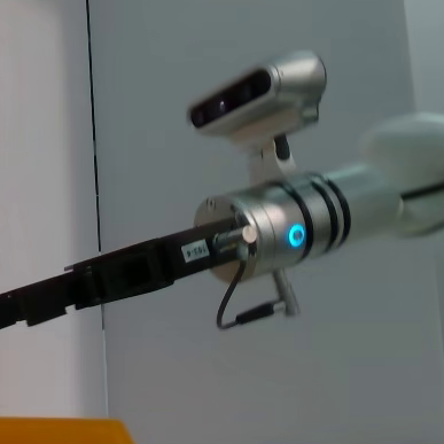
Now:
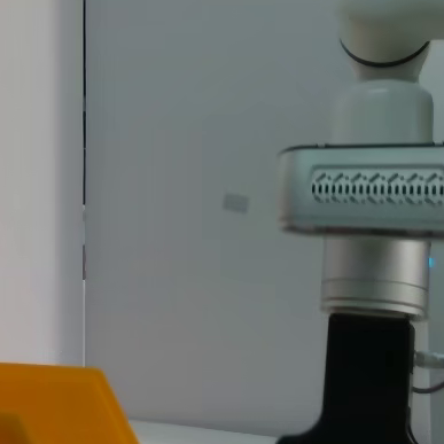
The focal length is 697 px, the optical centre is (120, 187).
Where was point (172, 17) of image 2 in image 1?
[177, 72]
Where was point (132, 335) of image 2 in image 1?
[154, 383]
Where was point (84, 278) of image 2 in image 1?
[104, 328]
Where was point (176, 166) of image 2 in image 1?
[188, 215]
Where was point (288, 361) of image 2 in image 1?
[309, 404]
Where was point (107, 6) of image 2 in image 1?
[114, 64]
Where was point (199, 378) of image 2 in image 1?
[222, 424]
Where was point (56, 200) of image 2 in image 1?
[74, 253]
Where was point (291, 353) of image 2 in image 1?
[312, 396]
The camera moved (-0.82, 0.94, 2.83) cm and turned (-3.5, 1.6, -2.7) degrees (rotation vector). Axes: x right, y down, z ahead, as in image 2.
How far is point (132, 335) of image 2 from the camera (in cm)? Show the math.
Same point in image 1: (154, 383)
Lens distortion: small
Without the rotation = (154, 383) rotated by (3.5, -1.6, 2.7) degrees = (126, 339)
Parallax in x = 126 - 132 = -6 px, too small to triangulate
Depth ≈ 86.3 cm
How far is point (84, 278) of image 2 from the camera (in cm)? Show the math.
Same point in image 1: (104, 328)
Lens distortion: small
Without the rotation = (104, 328) rotated by (3.5, -1.6, 2.7) degrees = (79, 283)
Parallax in x = 79 - 84 = -5 px, too small to triangulate
Depth ≈ 89.1 cm
